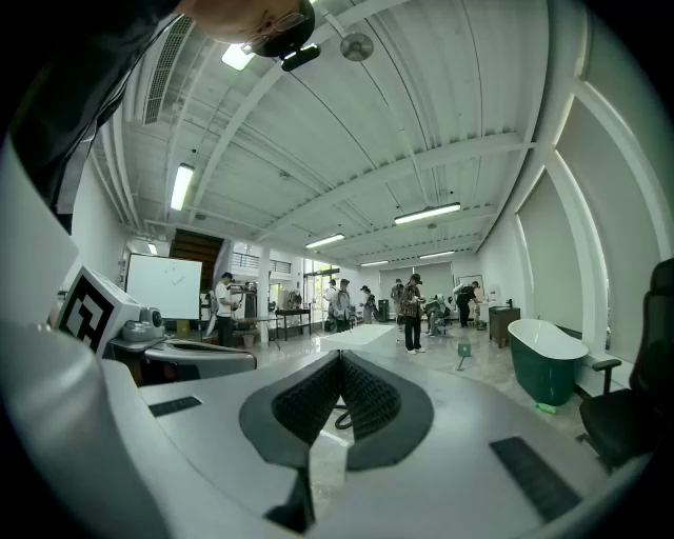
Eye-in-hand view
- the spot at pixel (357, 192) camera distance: 90.0 inches
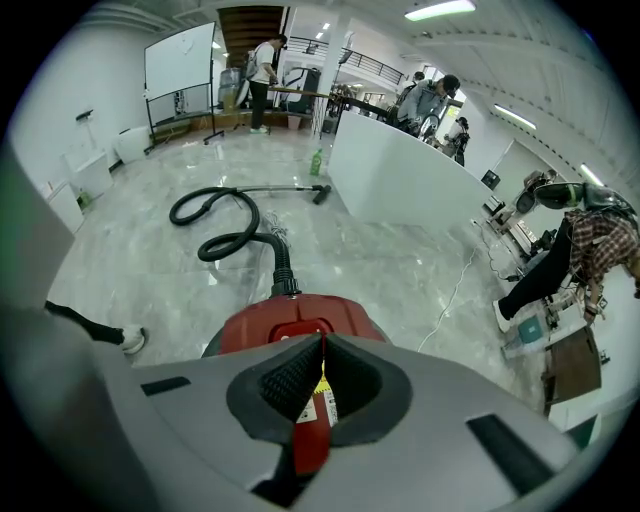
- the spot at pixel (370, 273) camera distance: 29.6 inches
